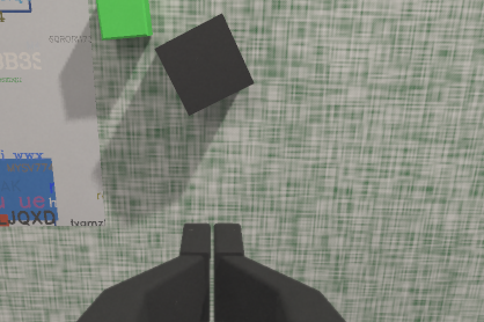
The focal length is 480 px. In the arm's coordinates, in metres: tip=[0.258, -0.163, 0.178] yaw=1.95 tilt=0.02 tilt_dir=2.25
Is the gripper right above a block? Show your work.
Block: at (205, 65)
Spot straight below the gripper: (207, 123)
Error right in the picture ≈ -0.002 m
Error up in the picture ≈ 0.043 m
Picture right, in the arm's axes = (cos(yaw), sin(yaw)) = (cos(1.95), sin(1.95)) = (-0.370, 0.929)
Picture up, in the arm's axes = (-sin(yaw), cos(yaw)) = (-0.929, -0.370)
Move = error right × picture right + error up × picture up = -0.002 × (-0.370, 0.929) + 0.043 × (-0.929, -0.370) = (-0.039, -0.018) m
Target = tip + move = (0.258, -0.163) + (-0.039, -0.018) = (0.219, -0.181) m
Length of the move = √((-0.039)² + (-0.018)²) = 0.043 m
Lined up (within 0.02 m)? 0.043 ≥ 0.02, so no
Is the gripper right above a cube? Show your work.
Cube: at (124, 13)
Spot straight below the gripper: (207, 123)
Error right in the picture ≈ -0.050 m
Error up in the picture ≈ 0.072 m
Picture right, in the arm's axes = (cos(yaw), sin(yaw)) = (cos(1.95), sin(1.95)) = (-0.370, 0.929)
Picture up, in the arm's axes = (-sin(yaw), cos(yaw)) = (-0.929, -0.370)
Move = error right × picture right + error up × picture up = -0.050 × (-0.370, 0.929) + 0.072 × (-0.929, -0.370) = (-0.048, -0.073) m
Target = tip + move = (0.258, -0.163) + (-0.048, -0.073) = (0.210, -0.236) m
Length of the move = √((-0.048)² + (-0.073)²) = 0.087 m
Lined up (within 0.02 m)? 0.087 ≥ 0.02, so no
